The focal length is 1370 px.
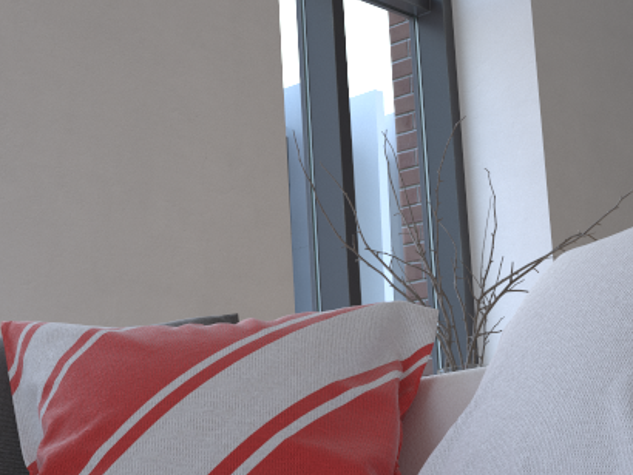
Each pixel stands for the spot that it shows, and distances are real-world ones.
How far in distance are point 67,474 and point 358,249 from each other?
3304mm

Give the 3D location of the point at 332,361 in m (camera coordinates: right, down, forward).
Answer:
(0.02, 0.14, 1.50)

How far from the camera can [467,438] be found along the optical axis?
1231 millimetres

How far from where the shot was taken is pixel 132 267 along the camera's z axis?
3.28m

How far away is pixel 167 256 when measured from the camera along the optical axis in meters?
3.37

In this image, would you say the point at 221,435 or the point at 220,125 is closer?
the point at 221,435

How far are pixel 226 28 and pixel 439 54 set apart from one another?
1.55 m

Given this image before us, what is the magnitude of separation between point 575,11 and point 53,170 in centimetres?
259

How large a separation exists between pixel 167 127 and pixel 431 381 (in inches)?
77.5

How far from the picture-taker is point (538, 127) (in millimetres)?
4790

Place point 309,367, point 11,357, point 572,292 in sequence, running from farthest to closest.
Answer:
point 11,357 > point 309,367 > point 572,292

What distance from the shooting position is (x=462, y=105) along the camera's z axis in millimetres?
5031

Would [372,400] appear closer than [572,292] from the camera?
No

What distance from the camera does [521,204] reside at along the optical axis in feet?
15.7

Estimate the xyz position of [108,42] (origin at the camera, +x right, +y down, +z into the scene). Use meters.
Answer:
(-0.51, -0.48, 3.36)

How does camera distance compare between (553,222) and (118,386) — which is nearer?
(118,386)

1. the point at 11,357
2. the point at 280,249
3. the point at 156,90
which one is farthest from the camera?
the point at 280,249

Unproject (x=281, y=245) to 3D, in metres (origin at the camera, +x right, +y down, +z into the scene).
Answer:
(-0.09, 0.02, 3.68)

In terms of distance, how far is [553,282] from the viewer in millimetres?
1273

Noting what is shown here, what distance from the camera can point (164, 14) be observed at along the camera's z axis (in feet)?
11.5

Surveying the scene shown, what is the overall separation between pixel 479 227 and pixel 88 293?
6.80ft

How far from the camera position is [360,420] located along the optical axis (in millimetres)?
1447

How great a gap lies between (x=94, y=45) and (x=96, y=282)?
0.59 metres
